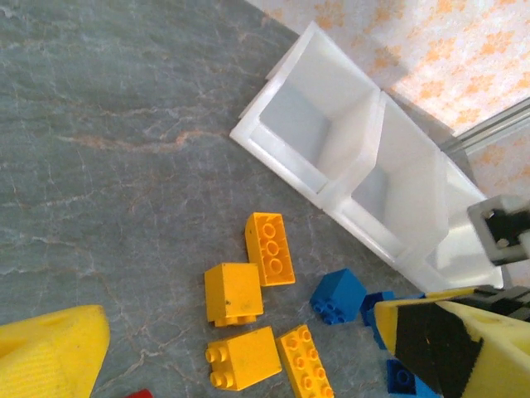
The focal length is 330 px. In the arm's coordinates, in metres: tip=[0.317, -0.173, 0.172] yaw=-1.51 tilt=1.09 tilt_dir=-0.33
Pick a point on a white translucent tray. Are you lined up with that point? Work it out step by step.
White translucent tray: at (356, 145)
Where the gripper would land if it went straight down: (119, 353)
Error right in the image ~ 0.179 m
Error up in the image ~ 0.202 m
Image right, in the arm's axes = (cos(yaw), sin(yaw)) = (cos(-1.51), sin(-1.51)) = (0.061, -0.998)
Image up, in the arm's axes = (-sin(yaw), cos(yaw)) = (0.998, 0.061)
Move = error right * image right + error up * image up = 0.179 * (0.061, -0.998) + 0.202 * (0.998, 0.061) = (0.213, -0.166) m
Target = tip + move = (0.317, -0.173) + (0.213, -0.166) = (0.530, -0.339) m
Distance to move = sqrt(0.213**2 + (-0.166)**2) = 0.270 m
Lined up (within 0.02 m)? 0.270 >= 0.02, so no
